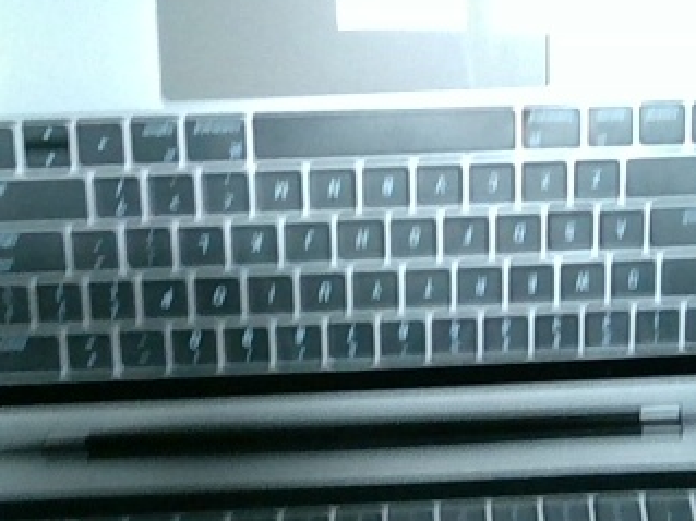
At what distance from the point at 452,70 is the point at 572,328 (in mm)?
103

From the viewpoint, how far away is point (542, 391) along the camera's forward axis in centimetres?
31.6

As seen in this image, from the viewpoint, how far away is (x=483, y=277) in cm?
30.8

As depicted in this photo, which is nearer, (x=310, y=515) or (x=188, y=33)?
(x=310, y=515)

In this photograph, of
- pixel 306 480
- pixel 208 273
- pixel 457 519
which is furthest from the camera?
pixel 208 273

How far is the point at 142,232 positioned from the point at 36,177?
42mm

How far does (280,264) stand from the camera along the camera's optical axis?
303 millimetres

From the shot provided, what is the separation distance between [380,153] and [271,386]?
0.093 metres

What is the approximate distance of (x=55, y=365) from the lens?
302 mm

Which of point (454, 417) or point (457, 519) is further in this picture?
point (454, 417)

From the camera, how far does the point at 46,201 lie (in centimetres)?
29.3

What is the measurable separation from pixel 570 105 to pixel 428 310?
0.289 feet

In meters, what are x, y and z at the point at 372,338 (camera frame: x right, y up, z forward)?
(0.008, -0.029, 0.308)

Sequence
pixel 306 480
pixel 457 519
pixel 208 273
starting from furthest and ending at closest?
pixel 208 273 → pixel 306 480 → pixel 457 519

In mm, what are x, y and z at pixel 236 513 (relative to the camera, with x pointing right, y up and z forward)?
(-31, -71, 235)

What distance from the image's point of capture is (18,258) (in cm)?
29.5

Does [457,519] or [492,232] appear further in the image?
[492,232]

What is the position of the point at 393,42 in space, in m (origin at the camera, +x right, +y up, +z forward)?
(0.016, 0.075, 0.295)

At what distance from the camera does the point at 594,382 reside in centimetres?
31.7

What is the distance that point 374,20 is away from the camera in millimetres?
293

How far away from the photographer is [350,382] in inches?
12.21

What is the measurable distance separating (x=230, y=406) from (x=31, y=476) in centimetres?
7.3

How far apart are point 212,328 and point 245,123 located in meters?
0.074
